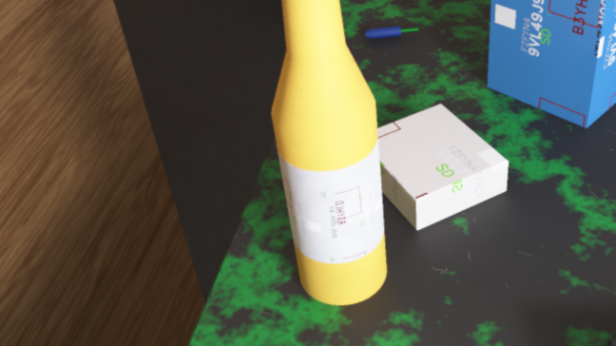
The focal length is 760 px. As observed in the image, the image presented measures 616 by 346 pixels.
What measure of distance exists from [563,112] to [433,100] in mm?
111

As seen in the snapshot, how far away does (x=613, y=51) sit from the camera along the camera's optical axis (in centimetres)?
58.9

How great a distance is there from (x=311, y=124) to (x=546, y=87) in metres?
0.291

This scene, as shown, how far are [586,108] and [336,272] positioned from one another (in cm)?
26.5

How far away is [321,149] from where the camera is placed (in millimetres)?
420

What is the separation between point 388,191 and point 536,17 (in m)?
0.183

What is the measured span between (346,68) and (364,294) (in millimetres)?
165

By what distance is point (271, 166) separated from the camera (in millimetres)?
623

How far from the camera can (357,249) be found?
18.64 inches

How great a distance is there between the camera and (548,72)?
2.016 feet

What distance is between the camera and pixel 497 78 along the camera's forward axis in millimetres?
660

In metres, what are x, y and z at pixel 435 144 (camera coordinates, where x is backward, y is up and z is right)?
(-0.574, 0.022, 0.097)

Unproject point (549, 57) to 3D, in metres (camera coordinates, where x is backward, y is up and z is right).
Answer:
(-0.606, 0.093, 0.194)

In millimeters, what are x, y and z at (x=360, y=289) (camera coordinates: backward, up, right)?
(-497, -76, 34)

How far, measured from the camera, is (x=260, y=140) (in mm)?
2041

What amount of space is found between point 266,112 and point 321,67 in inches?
68.60

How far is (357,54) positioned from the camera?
0.742 meters

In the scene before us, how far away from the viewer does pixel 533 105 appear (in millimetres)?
645
